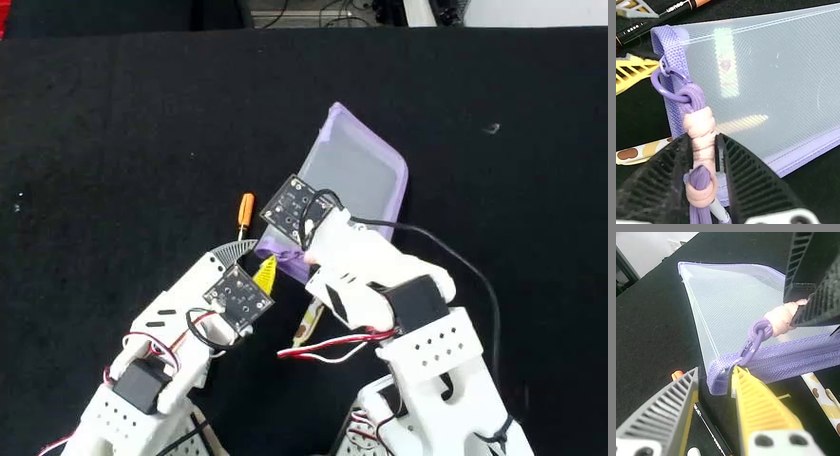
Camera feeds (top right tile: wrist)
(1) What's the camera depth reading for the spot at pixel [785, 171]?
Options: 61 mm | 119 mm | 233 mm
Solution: 233 mm
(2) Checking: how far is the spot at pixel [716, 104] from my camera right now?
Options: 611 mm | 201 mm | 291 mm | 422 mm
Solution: 201 mm
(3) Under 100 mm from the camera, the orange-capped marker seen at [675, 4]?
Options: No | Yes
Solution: No
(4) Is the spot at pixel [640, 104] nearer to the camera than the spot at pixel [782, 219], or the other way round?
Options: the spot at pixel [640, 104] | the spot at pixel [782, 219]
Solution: the spot at pixel [782, 219]
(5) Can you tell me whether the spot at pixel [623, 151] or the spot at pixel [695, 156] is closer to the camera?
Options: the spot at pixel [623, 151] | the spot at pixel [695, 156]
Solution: the spot at pixel [695, 156]
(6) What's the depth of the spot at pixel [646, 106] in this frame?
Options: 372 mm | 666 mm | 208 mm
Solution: 208 mm
